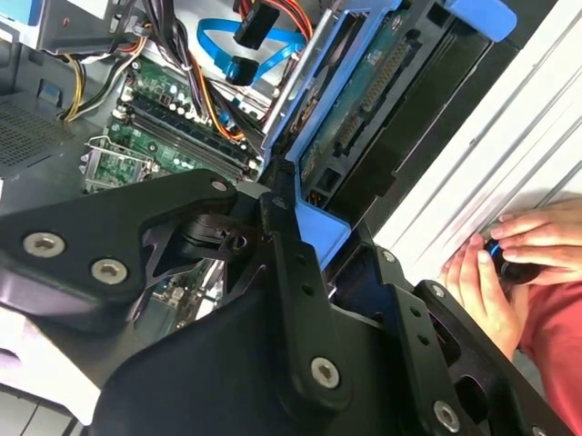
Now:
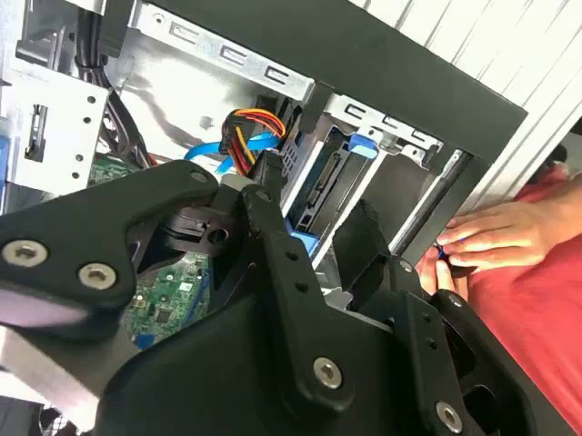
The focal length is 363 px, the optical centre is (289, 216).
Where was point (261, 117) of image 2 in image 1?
[285, 4]
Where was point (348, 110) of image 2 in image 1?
out of view
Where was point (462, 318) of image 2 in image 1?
on the gripper
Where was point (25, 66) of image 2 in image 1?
out of view
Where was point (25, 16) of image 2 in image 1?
out of view
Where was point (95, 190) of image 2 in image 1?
on the gripper
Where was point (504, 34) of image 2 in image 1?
out of view
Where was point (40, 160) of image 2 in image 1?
out of view
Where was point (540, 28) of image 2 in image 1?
out of view
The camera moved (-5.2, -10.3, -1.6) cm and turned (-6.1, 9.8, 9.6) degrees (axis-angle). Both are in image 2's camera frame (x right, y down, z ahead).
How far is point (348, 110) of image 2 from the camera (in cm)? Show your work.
In image 1: out of view, so can't triangulate
Estimated depth ≈ 18.9 cm
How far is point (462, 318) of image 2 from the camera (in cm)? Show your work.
In image 1: it moves with the camera, so can't triangulate
Estimated depth ≈ 10.7 cm
